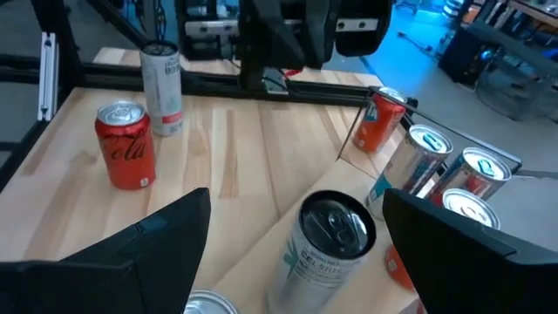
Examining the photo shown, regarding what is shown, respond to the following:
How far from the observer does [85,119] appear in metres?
0.51

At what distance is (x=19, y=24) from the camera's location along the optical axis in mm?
2361

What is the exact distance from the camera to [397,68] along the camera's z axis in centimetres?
307.6

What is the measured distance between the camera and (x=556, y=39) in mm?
2960

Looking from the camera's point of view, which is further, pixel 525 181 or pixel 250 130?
pixel 525 181

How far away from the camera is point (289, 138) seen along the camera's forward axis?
57.3cm

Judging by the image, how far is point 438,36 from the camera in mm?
3945

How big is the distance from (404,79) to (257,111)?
271.2cm

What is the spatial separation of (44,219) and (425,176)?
480 mm

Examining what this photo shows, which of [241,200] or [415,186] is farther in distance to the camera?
[241,200]

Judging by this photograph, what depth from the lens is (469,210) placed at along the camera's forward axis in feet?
0.89

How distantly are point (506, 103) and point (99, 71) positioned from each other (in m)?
3.44

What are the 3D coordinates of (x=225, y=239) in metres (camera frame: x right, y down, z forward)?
(-0.071, 0.115, 0.385)

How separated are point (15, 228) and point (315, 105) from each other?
0.57 meters

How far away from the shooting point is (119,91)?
1.924 feet

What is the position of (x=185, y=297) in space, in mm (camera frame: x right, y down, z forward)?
(-27, 43, 84)

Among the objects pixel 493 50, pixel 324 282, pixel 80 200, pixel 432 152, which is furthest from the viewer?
pixel 493 50
